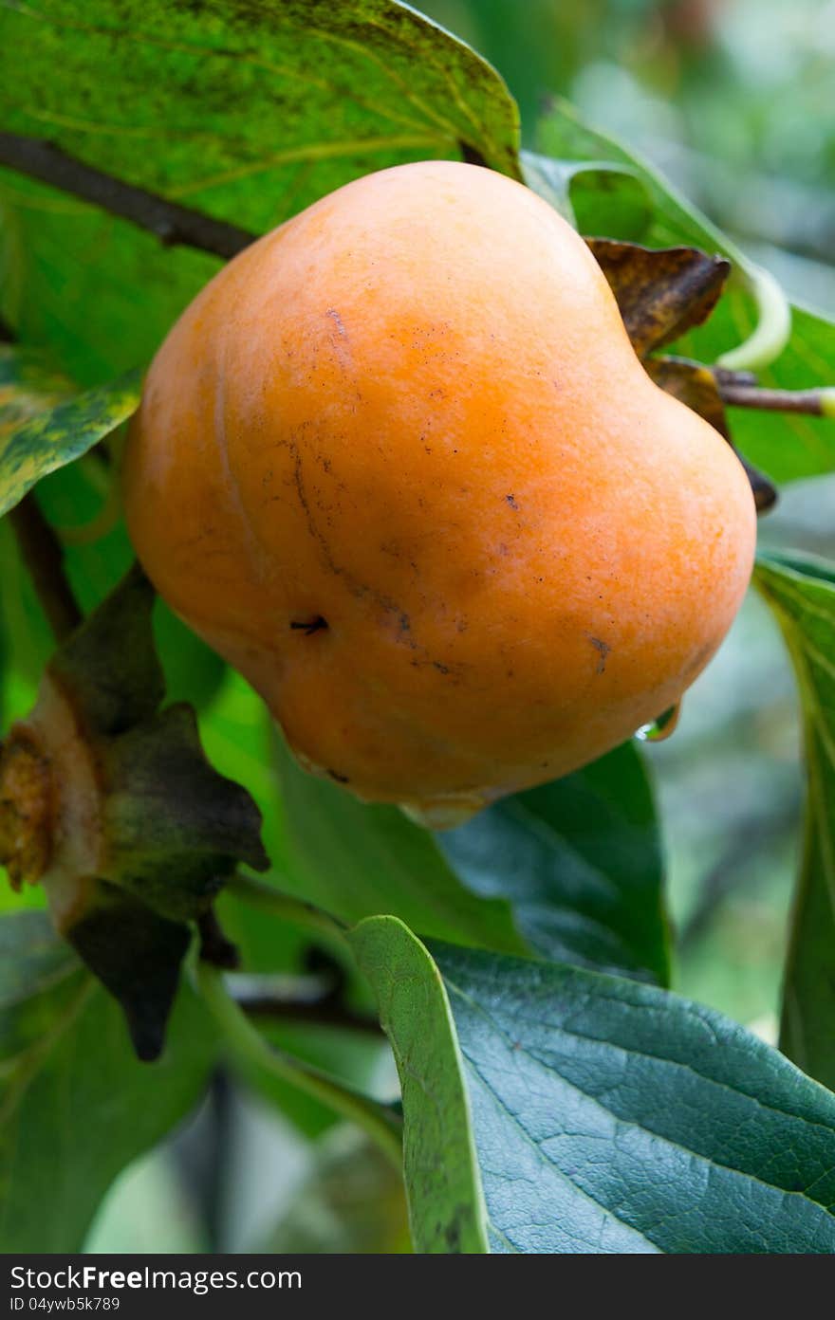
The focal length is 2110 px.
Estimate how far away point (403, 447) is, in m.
0.228
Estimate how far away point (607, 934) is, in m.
0.342
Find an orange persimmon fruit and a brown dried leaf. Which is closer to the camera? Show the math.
Orange persimmon fruit: at (436, 494), depth ≈ 22.9 cm
Brown dried leaf: at (709, 408), depth ≈ 25.7 cm
Depths: 22.9 < 25.7
Answer: orange persimmon fruit
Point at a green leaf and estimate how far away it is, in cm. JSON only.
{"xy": [426, 1088], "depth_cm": 22.5}
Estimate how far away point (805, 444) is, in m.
0.344
